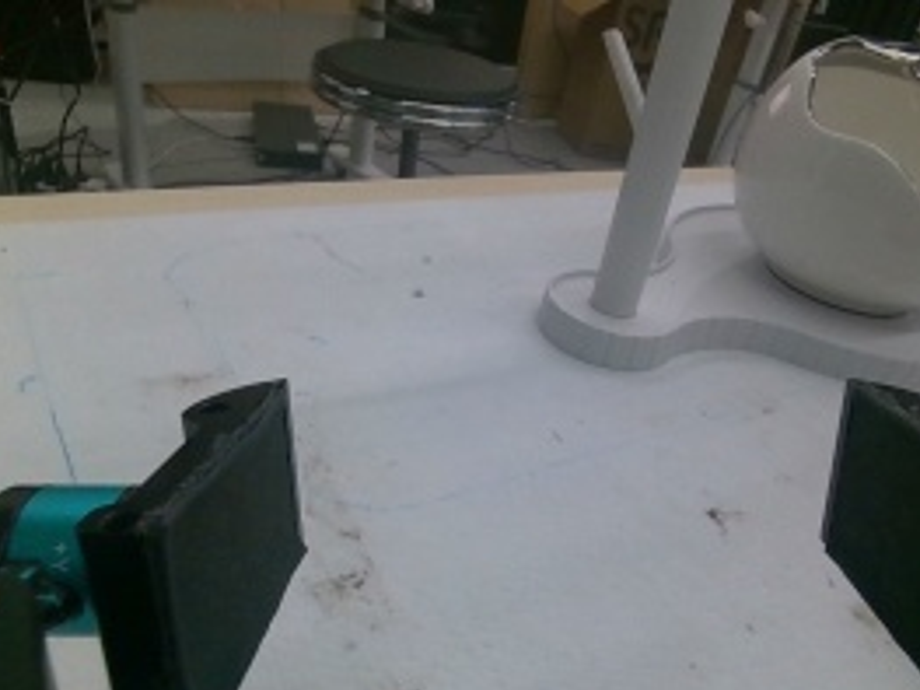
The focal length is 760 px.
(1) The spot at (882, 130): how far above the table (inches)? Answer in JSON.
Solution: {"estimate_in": 3.3}
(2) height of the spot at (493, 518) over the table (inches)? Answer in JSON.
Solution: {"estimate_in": 0.0}
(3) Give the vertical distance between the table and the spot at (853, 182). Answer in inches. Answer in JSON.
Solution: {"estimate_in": 3.1}
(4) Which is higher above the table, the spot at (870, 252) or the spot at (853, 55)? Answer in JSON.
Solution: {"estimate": "spot at (853, 55)"}
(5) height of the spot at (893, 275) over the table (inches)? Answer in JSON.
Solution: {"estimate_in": 1.8}
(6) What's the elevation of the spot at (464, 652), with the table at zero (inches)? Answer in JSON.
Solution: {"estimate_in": 0.0}
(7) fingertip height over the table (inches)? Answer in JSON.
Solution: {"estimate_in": 3.2}
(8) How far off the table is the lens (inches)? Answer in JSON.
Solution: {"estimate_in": 5.9}
